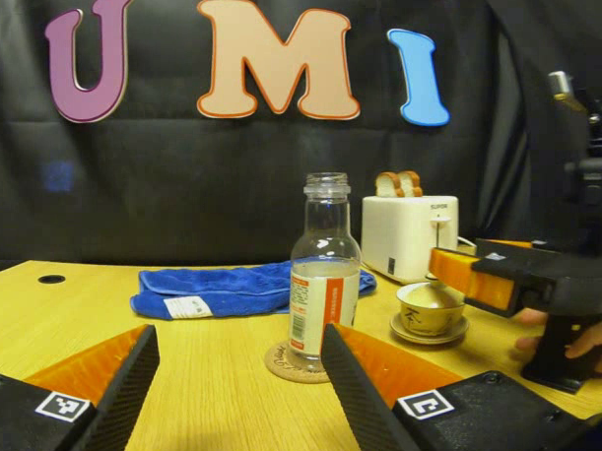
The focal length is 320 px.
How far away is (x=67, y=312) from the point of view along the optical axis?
0.329 m

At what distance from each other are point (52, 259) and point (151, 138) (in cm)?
38.6

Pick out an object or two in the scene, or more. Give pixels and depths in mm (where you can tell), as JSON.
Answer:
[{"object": "teacup", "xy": [431, 309], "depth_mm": 285}, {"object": "clear uncapped water bottle", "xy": [324, 268]}, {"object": "round coaster", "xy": [294, 371], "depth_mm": 262}]

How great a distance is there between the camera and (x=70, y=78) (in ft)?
1.428

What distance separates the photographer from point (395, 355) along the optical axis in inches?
4.70

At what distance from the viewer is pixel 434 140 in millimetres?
693

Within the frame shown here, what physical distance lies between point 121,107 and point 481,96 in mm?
921

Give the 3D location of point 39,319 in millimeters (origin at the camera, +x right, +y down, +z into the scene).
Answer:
(-326, 156, 289)

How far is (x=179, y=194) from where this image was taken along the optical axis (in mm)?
576

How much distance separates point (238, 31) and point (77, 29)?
14.07 inches

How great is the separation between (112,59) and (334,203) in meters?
0.548

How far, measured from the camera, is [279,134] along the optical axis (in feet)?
1.935

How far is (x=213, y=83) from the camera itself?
518 mm

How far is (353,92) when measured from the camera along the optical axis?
0.613 metres

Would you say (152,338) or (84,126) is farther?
(84,126)

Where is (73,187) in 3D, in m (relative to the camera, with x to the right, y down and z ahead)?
(-0.456, -0.078, 0.511)

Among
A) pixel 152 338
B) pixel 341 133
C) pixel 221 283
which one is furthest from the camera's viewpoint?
pixel 341 133

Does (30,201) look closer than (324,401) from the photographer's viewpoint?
No
